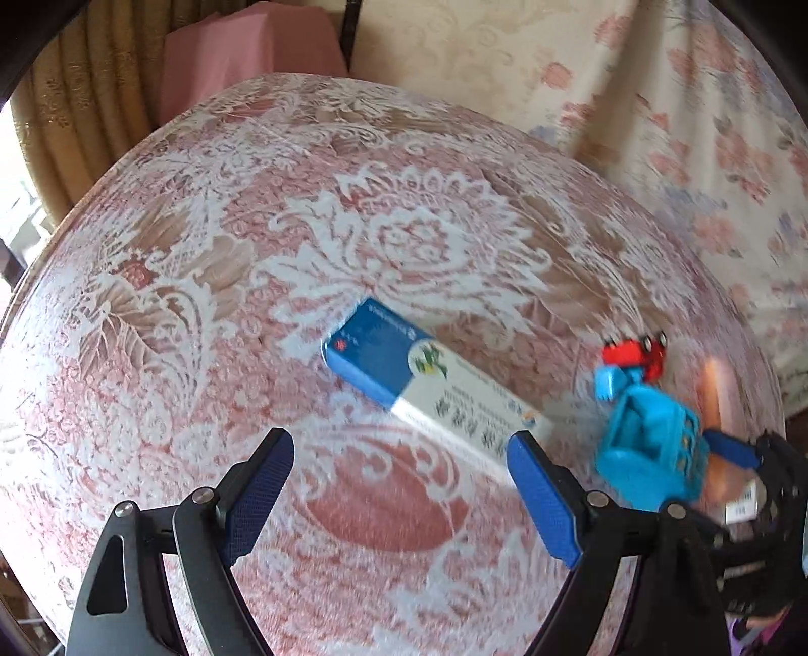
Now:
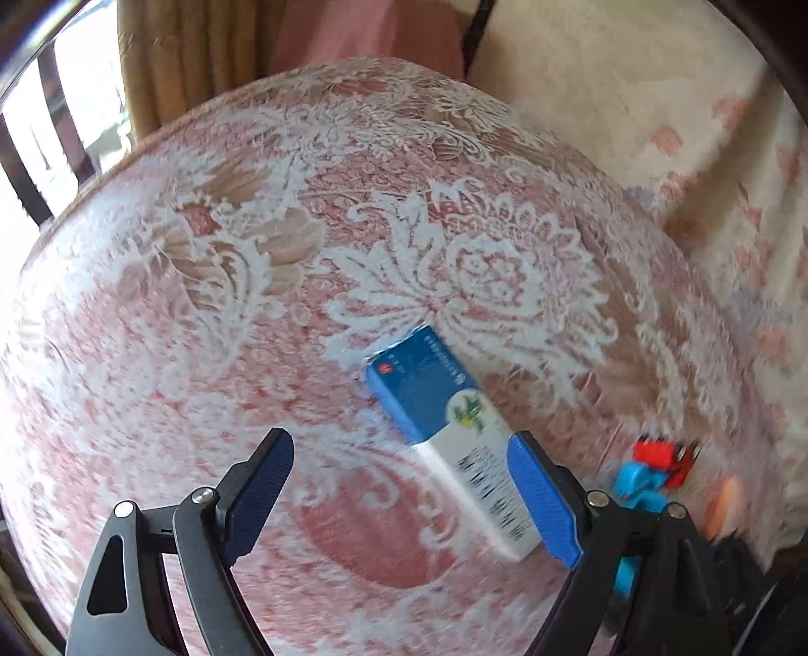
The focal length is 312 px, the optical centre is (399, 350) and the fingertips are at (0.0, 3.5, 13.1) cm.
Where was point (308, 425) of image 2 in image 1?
[289, 423]
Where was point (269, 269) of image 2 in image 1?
[212, 297]
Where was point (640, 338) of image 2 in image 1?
[574, 258]
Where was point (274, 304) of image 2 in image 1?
[226, 325]
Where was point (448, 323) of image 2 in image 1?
[387, 293]
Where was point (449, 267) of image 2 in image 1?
[374, 245]
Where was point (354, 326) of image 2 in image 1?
[303, 322]
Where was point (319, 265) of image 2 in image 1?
[256, 279]
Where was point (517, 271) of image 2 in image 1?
[438, 231]
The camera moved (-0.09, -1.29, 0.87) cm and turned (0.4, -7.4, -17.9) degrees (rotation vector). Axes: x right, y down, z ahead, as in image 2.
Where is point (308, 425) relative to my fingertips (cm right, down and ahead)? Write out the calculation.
Match in image 1: (289, 423)
Lens distortion: small
Corrected for the turn = (289, 423) rotated by (-0.4, 7.4, 17.9) degrees = (315, 392)
Parallax in y = 392 - 425 = -33 px
Pixels from centre = 392 - 350 = 42 px
Depth = (focal length · move down - pixels from centre · move ahead) / parallax = (312 · (-1.29) - 42 · 0.87) / (-33) = (-402.48 - 36.54) / (-33) = -439.02 / (-33) = 13.3 cm
Right of the camera ≈ -4.1 cm
Down from the camera ≈ 3.4 cm
From the fingertips = (right, down, depth) - fingertips = (-4.1, 3.4, 13.3) - (0.0, 3.5, 13.1) = (-4.1, -0.1, 0.2) cm
Would the fingertips close on that exact spot? maybe
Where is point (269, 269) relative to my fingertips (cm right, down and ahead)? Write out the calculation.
Match in image 1: (212, 297)
Lens distortion: too large to triangulate
Depth by eye ≈ 15.3 cm
Right of the camera ≈ -7.0 cm
Down from the camera ≈ -4.3 cm
From the fingertips = (right, down, depth) - fingertips = (-7.0, -4.3, 15.3) - (0.0, 3.5, 13.1) = (-7.0, -7.8, 2.2) cm
Would the fingertips close on that exact spot? no
